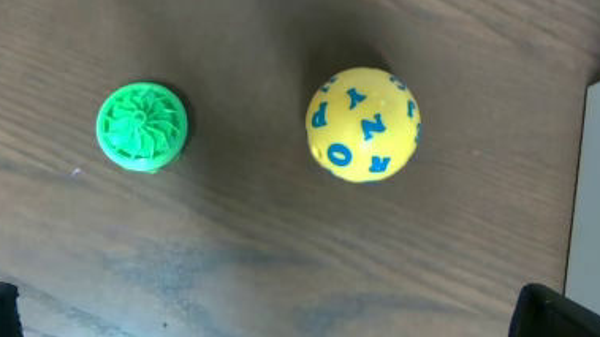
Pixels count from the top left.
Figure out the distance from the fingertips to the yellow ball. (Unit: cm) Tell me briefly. 18 centimetres.
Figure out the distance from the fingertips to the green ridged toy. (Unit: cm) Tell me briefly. 21 centimetres.
